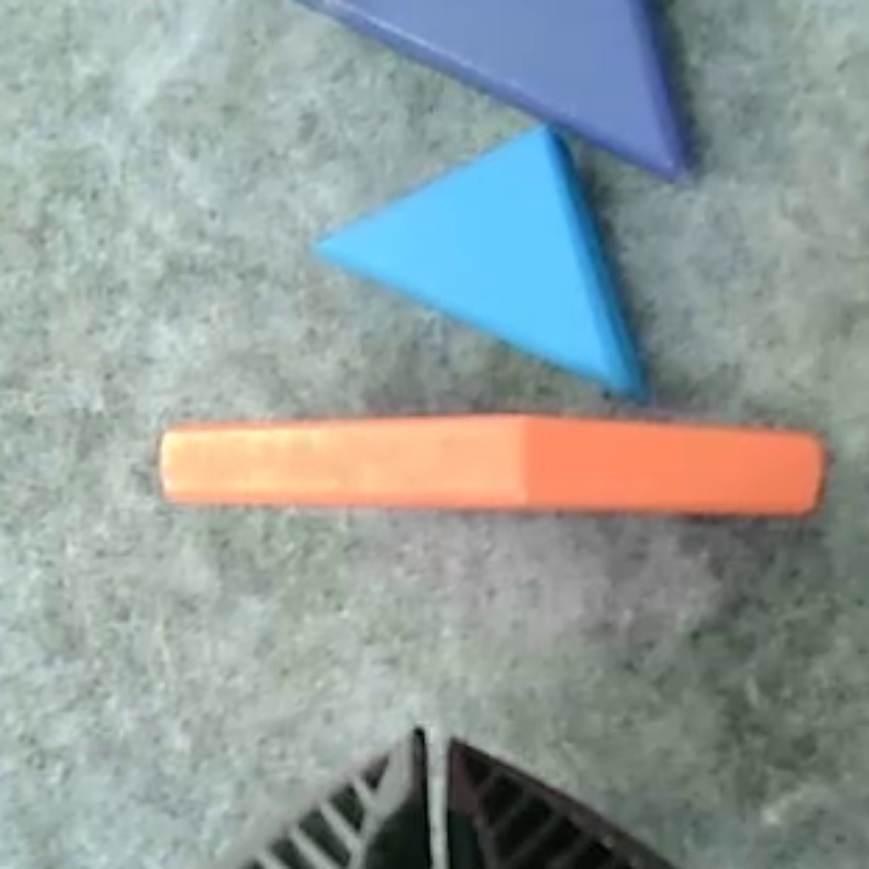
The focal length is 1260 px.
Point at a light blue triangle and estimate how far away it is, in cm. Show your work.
Pixel: (501, 247)
Endpoints: (477, 327), (563, 142)
Apparent span = sqrt((563 - 477)**2 + (327 - 142)**2) = 204 px
Actual span ~ 2.6 cm
Depth = focal length * actual span / apparent span = 1260 * 2.6 / 204 = 16.1 cm
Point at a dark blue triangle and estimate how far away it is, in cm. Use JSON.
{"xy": [490, 9], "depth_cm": 16.7}
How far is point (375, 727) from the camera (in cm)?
17.9
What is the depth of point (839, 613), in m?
0.157
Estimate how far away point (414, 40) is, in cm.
17.2
